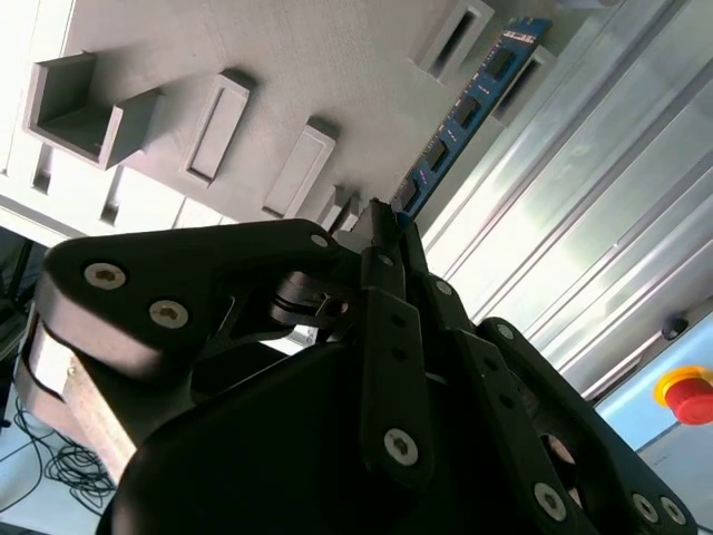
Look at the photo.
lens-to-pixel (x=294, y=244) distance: 10.9 centimetres
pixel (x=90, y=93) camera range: 22.2 centimetres
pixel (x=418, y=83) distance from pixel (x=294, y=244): 14.4 centimetres
